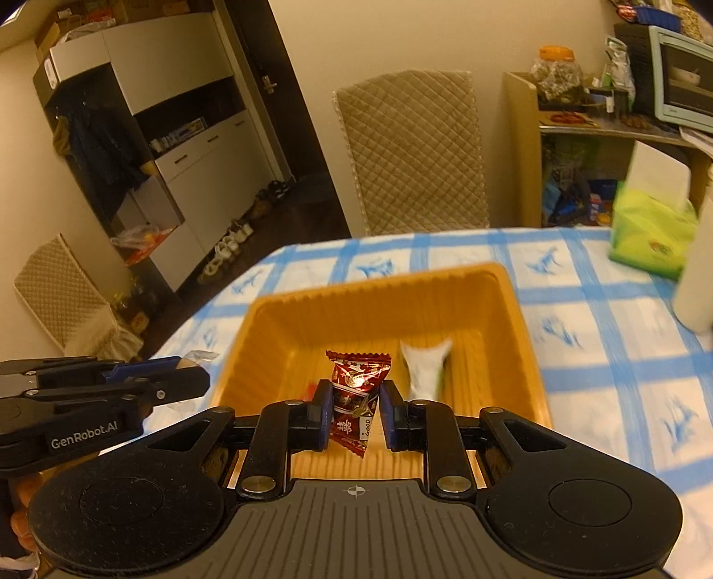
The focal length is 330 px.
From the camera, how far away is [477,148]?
0.89 metres

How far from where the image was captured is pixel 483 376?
0.967ft

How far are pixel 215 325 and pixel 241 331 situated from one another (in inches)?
6.44

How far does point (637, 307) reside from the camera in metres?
0.28

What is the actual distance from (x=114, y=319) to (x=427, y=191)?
155.5cm

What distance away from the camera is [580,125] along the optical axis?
0.59 meters

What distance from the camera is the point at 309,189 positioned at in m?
2.87

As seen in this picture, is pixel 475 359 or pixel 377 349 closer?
pixel 475 359

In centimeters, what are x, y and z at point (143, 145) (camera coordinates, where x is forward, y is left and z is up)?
(165.4, 138.4, 105.8)

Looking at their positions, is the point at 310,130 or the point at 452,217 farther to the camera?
the point at 310,130

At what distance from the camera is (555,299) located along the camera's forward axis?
0.33 metres

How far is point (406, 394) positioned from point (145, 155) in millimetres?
2276

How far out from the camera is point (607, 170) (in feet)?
2.97

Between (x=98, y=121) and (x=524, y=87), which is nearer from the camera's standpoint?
(x=524, y=87)

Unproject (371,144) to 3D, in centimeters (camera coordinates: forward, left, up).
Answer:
(96.6, -4.9, 51.9)

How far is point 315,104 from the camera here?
3.631ft

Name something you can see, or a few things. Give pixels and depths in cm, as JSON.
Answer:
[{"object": "orange tray", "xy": [513, 312], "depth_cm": 25.7}, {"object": "red candy packet", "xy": [359, 379], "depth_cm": 14.3}]

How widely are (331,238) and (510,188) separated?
1.25 metres
